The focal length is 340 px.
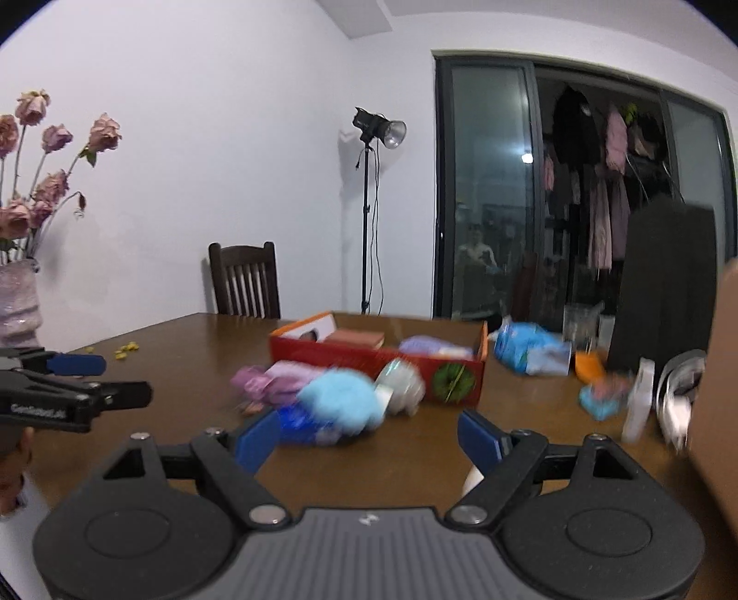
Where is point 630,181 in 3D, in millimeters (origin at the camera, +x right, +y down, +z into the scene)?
(2419, -1408, 2277)

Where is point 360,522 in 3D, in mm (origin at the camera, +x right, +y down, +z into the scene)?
(-2, 33, 54)

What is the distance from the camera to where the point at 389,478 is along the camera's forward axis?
0.975ft

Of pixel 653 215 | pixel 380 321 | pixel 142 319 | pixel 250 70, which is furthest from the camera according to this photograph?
pixel 250 70

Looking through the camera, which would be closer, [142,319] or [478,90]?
[142,319]

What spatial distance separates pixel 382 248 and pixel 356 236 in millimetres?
192

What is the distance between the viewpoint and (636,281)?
0.481 meters

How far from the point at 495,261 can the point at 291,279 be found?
49.19 inches

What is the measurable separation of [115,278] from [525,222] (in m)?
2.091

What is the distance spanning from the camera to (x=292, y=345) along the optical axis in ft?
1.653

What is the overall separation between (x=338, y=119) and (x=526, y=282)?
1.492 m

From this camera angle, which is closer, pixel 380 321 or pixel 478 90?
pixel 380 321

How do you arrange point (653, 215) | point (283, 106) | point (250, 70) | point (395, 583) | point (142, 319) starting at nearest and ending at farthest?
point (395, 583) < point (653, 215) < point (142, 319) < point (250, 70) < point (283, 106)

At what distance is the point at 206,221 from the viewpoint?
3.433 ft

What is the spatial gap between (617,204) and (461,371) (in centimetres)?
312.3

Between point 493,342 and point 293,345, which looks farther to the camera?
point 493,342

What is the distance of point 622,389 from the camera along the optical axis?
1.302 feet

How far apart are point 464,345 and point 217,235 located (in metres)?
0.945

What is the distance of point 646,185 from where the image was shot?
2.206m

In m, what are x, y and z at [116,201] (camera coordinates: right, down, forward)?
(-0.680, -0.352, 0.687)

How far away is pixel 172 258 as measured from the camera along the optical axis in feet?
3.054

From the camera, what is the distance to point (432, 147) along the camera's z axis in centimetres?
185.6

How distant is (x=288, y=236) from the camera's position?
61.69 inches
